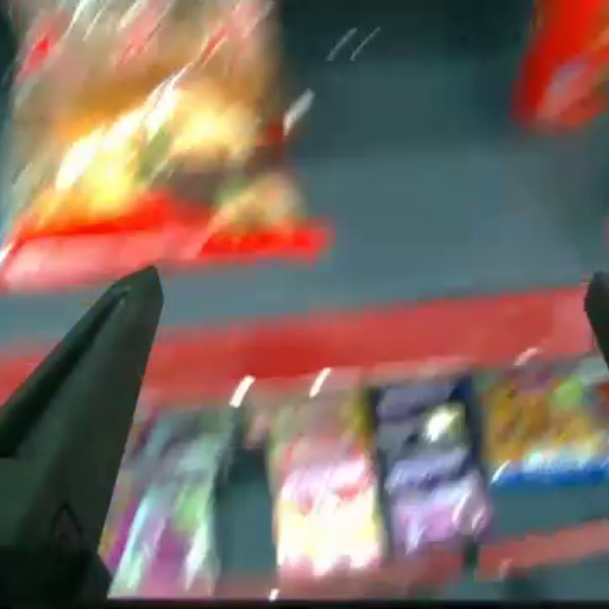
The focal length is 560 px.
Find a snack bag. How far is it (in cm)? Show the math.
Position in the image: (548, 447)
Opposite edges: (485, 426), (603, 422)
Apparent size = sqrt((603 - 485)^2 + (426 - 422)^2) = 118 px
Real size ≈ 14.9 cm
Depth = focal length * real size / apparent size = 560 * 14.9 / 118 = 70.7 cm
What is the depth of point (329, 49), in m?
0.48
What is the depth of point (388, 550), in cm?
60.2
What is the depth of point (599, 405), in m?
0.70
